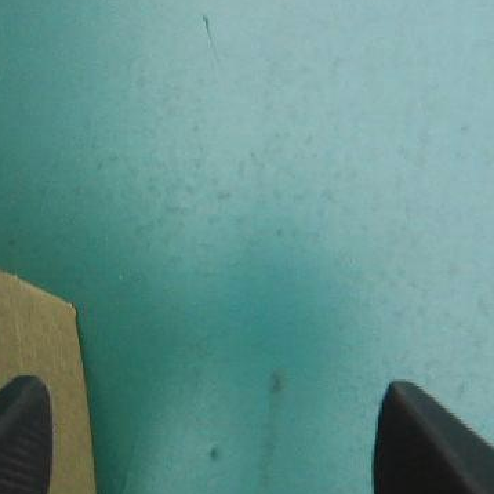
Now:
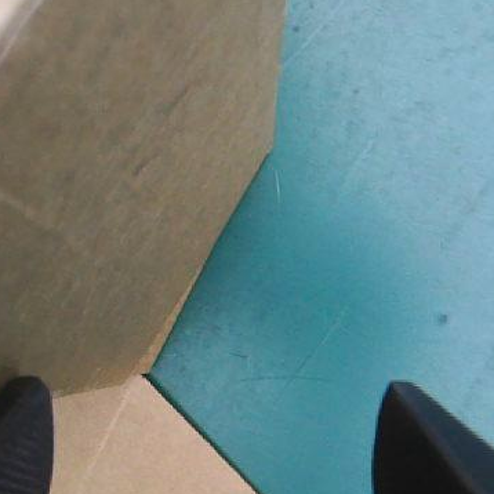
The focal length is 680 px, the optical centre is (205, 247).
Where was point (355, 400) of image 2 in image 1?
out of view
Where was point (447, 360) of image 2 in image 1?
[227, 492]
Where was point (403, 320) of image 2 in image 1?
[180, 468]
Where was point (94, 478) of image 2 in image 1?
out of view
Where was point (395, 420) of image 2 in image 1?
on the gripper
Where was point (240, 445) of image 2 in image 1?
out of view
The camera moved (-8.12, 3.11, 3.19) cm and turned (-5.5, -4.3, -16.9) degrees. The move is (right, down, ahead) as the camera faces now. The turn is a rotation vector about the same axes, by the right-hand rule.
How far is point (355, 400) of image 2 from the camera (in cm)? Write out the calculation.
In image 1: out of view, so can't triangulate
Depth ~ 24.7 cm
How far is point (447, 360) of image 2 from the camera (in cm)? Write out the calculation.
In image 1: (227, 492)
Lens distortion: small
With the camera's turn undone = (227, 492) rotated by (5.5, 4.3, 16.9) degrees = (215, 425)
Disparity in x = 215 - 447 = -232 px
Pixels from centre = 215 - 205 = 10 px
Depth = (focal length * move right - pixels from centre * move ahead) / disparity = (680 * (-8.12) - 10 * 3.19) / (-232) = (-5521.6 - 31.9) / (-232) = -5553.5 / (-232) = 23.9 cm
